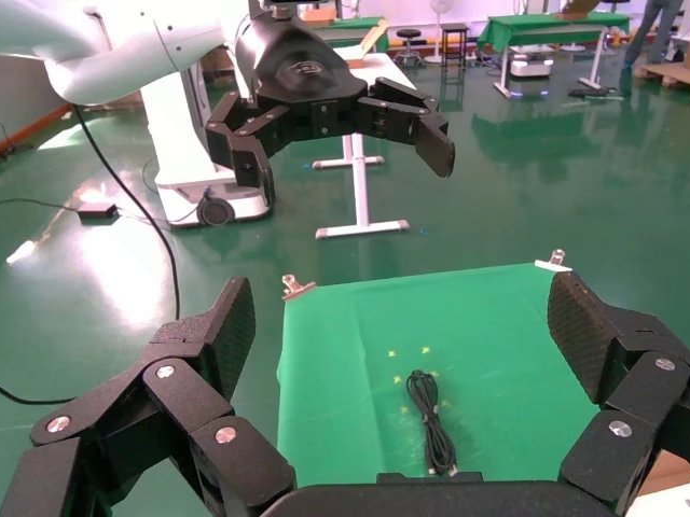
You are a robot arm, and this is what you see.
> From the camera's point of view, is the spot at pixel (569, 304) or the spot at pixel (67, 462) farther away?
spot at pixel (569, 304)
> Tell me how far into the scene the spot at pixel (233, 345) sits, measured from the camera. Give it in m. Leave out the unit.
0.128
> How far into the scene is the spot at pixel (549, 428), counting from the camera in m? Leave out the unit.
0.666
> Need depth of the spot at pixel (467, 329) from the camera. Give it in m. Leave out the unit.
0.865
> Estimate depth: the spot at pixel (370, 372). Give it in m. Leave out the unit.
0.790
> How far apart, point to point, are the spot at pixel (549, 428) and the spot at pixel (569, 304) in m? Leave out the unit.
0.628
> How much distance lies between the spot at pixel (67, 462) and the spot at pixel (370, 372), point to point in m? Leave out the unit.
0.733
